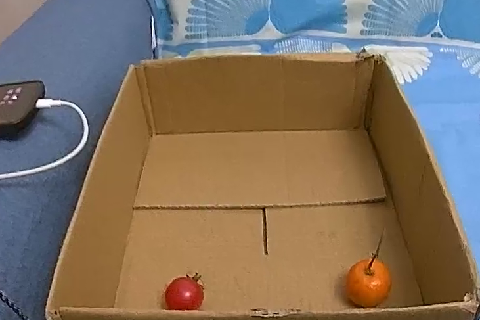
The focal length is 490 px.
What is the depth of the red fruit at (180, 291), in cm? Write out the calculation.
Real span: about 3.2 cm
Edge pixels: (163, 292), (203, 291)
Span in pixels = sqrt((203 - 163)^2 + (292 - 291)^2) = 40 px
Distance = focal length * real span / span in pixels = 490 * 3.2 / 40 = 39.2 cm
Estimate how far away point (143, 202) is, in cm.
50.3
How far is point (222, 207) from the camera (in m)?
0.491
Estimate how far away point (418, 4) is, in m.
0.711
